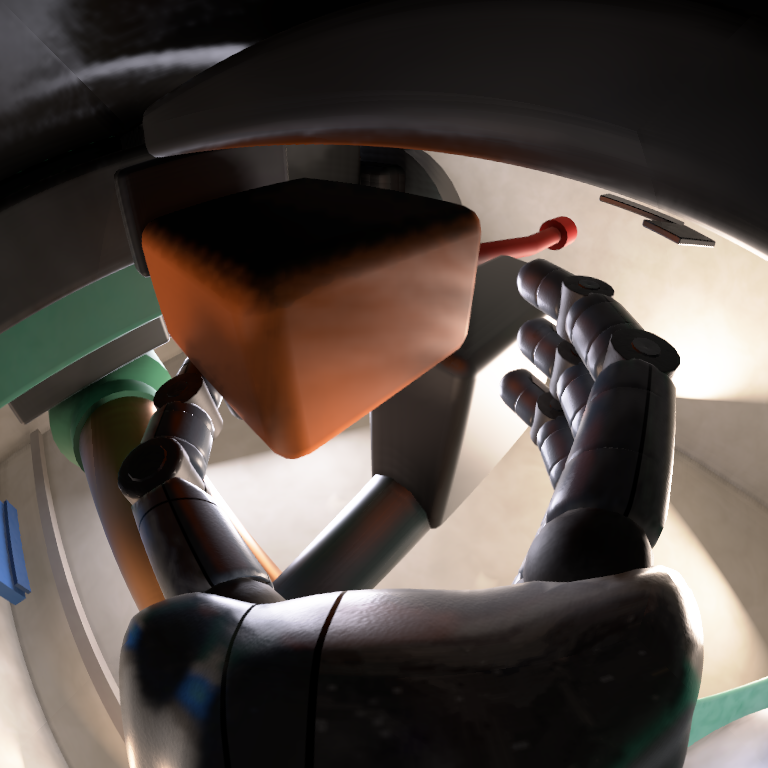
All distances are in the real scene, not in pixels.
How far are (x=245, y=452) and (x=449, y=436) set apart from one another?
3035 mm

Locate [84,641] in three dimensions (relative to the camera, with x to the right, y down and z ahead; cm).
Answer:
(-193.4, 166.3, 144.3)

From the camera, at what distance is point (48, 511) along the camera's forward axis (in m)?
2.12

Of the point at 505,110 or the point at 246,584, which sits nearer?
the point at 505,110

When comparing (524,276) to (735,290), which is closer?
(524,276)

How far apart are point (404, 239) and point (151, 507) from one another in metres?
0.09

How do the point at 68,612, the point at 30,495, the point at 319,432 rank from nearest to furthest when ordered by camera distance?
1. the point at 319,432
2. the point at 68,612
3. the point at 30,495

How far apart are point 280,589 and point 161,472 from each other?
0.731ft

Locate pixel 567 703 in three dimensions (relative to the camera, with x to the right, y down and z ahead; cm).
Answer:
(1.6, 2.7, 2.1)

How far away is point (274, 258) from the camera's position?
0.07m

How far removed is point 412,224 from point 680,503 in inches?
144.35

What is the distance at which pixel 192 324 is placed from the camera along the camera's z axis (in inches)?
3.69

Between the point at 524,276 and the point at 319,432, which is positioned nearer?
the point at 319,432

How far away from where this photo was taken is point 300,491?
8.816 ft

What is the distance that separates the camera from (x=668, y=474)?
4.5 centimetres

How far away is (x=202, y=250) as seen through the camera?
7.6 cm

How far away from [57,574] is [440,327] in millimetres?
3245

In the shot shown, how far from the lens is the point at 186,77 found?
125mm

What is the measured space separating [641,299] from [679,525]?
6.422 ft

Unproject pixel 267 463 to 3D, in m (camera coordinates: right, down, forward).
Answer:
(-0.941, 0.642, 2.878)

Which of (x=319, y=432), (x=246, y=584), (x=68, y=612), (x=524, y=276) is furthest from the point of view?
(x=68, y=612)

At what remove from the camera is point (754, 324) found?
1911mm

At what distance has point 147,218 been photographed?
0.12 meters
